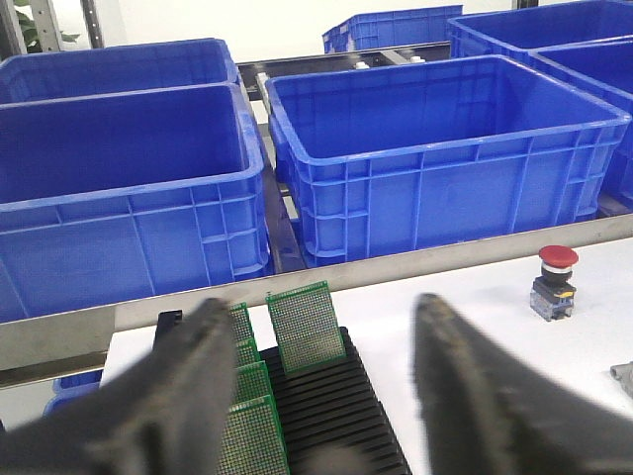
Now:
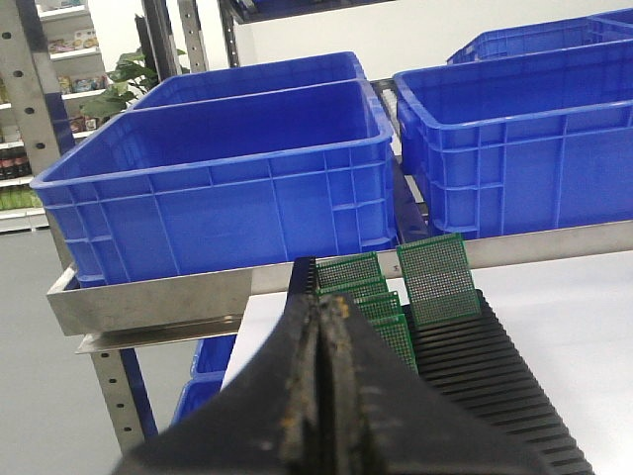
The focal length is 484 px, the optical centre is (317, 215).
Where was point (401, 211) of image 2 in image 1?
[274, 231]
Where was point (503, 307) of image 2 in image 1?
[367, 336]
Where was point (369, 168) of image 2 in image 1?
[240, 202]
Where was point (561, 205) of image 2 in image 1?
[418, 229]
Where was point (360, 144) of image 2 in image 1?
[229, 180]
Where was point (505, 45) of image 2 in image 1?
[377, 29]
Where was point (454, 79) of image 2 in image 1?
[325, 88]
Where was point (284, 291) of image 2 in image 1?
[152, 325]
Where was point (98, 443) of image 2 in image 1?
out of view
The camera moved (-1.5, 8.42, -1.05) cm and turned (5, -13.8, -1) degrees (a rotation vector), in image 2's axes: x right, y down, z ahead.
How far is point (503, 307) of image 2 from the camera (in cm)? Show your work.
Match in image 1: (367, 336)
Lens distortion: small
Corrected for the turn = (367, 336) rotated by (-5, 13.8, 1) degrees = (491, 393)
Parallax in y = 393 − 307 = 86 px
Pixels from centre = 393 − 215 = 178 px
Depth = (focal length × move down − pixels from centre × move ahead) ÷ parallax = (484 × 8.42 − 178 × (-1.05)) ÷ 86 = (4075.28 − (-186.9)) ÷ 86 = 4262.18 ÷ 86 = 49.6 cm
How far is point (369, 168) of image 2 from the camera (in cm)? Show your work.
Match in image 1: (240, 202)
Lens distortion: small
Corrected for the turn = (240, 202) rotated by (-5, 13.8, 1) degrees = (357, 244)
Parallax in y = 244 − 168 = 76 px
Pixels from centre = 244 − 215 = 29 px
Depth = (focal length × move down − pixels from centre × move ahead) ÷ parallax = (484 × 8.42 − 29 × (-1.05)) ÷ 76 = (4075.28 − (-30.45)) ÷ 76 = 4105.73 ÷ 76 = 54.0 cm
